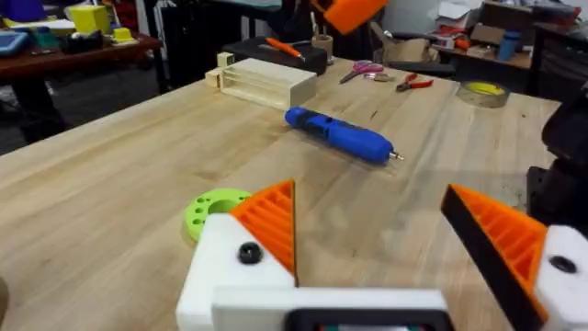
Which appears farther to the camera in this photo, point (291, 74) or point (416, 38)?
point (416, 38)

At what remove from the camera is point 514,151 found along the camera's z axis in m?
0.583

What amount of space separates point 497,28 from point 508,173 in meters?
2.328

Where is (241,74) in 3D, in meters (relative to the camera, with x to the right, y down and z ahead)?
(-0.109, -0.206, 0.727)

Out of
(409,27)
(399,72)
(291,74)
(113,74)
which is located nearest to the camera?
(291,74)

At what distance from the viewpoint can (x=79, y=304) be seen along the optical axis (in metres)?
0.307

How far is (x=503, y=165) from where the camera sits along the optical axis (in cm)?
54.4

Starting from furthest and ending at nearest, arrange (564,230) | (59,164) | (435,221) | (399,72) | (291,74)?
(399,72) > (291,74) > (59,164) > (435,221) > (564,230)

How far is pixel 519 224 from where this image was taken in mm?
165

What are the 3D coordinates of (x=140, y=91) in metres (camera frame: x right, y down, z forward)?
(-1.340, -0.686, 2.963)

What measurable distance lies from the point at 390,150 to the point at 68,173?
18.45 inches

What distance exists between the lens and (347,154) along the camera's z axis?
1.804 feet

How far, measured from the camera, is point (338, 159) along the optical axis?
0.535 meters

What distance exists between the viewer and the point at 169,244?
373 mm

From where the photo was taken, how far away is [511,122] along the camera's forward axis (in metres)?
0.682

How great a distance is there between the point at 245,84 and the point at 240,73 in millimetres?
26

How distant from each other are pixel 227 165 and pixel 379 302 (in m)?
0.427

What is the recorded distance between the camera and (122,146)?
0.542 m

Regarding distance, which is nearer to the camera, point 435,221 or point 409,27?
point 435,221

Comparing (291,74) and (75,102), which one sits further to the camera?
(75,102)

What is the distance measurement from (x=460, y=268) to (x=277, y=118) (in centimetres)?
41.7

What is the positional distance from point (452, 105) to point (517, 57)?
6.515 ft

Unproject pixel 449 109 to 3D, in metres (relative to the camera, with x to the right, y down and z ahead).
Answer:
(0.342, -0.128, 0.724)
